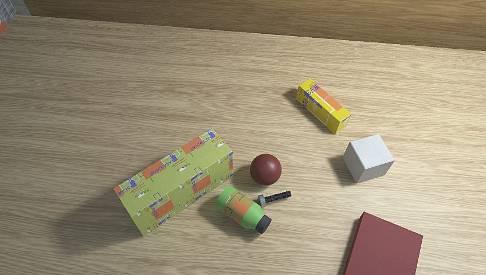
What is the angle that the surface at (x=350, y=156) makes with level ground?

90 degrees

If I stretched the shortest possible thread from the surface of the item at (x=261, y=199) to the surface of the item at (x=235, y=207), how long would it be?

0.6 centimetres

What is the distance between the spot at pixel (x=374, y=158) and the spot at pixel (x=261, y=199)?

21.1 centimetres

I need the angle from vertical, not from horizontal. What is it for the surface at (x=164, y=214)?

0 degrees

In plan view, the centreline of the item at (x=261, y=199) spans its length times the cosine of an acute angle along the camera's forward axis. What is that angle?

74 degrees

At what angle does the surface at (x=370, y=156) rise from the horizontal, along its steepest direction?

0 degrees

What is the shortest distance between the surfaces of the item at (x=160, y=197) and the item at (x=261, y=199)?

6.3 centimetres

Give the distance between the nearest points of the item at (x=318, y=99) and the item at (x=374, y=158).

5.2 centimetres

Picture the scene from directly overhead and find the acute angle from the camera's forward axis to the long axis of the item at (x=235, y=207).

54 degrees

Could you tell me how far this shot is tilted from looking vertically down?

33 degrees

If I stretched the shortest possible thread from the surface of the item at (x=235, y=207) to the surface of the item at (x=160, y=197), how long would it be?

2.4 centimetres

